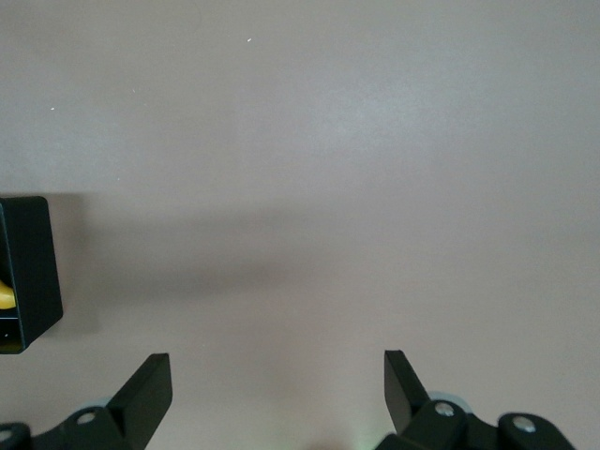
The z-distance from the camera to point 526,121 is 55.7 centimetres.
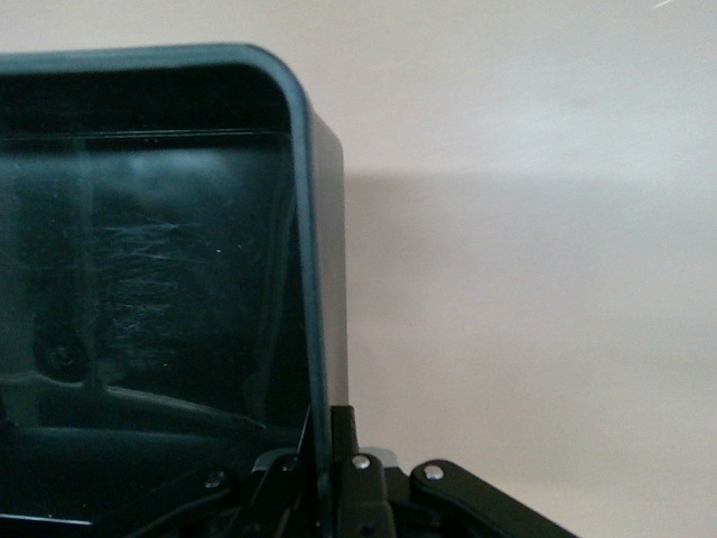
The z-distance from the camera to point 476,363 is 37.6 centimetres.
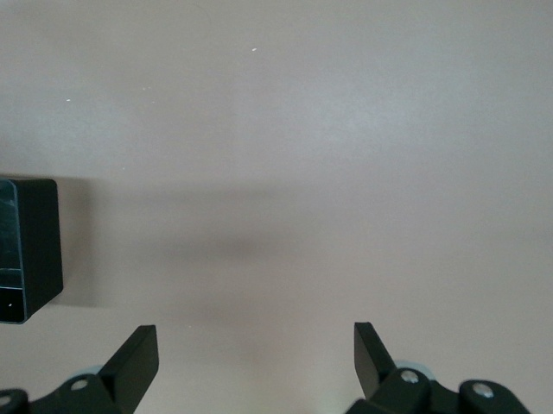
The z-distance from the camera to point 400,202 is 57.6 centimetres.
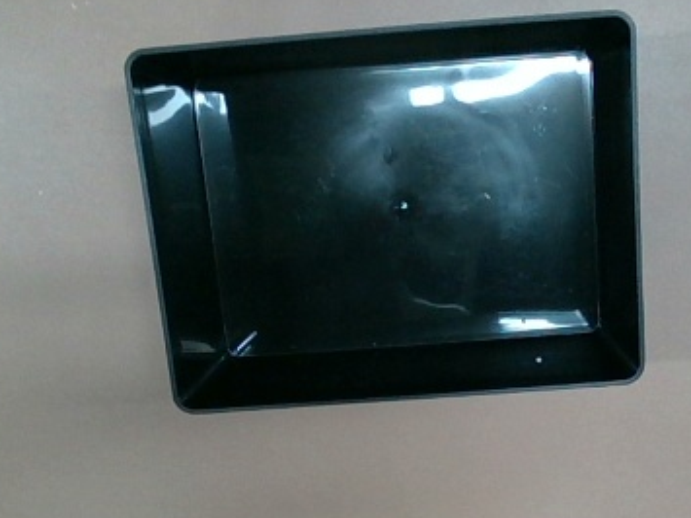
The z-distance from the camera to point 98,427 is 65.8 centimetres.
